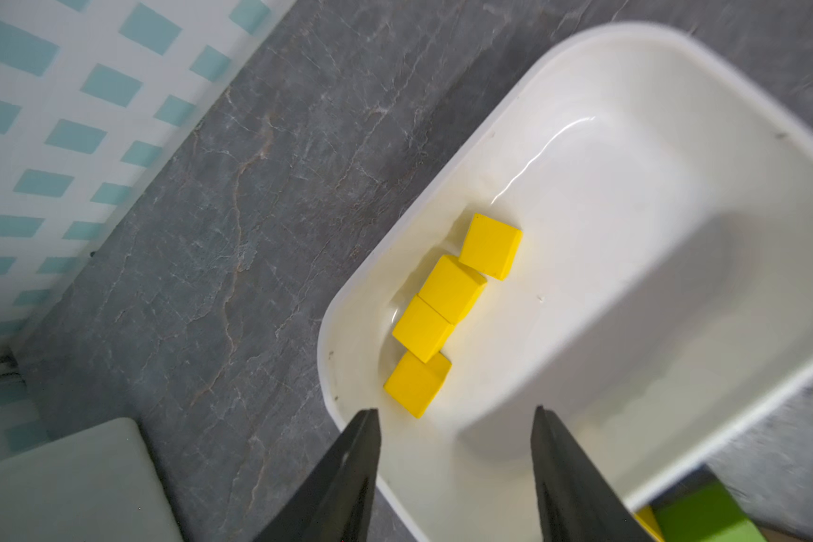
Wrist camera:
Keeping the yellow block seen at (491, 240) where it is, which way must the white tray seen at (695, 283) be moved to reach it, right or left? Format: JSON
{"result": "left"}
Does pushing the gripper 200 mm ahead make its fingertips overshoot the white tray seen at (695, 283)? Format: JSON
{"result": true}
